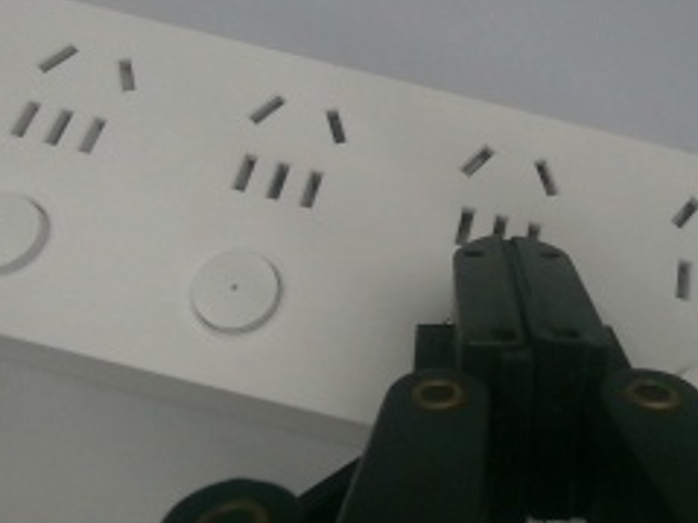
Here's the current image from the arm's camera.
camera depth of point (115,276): 0.114m.
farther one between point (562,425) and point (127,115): Point (127,115).
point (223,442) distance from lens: 0.134m.
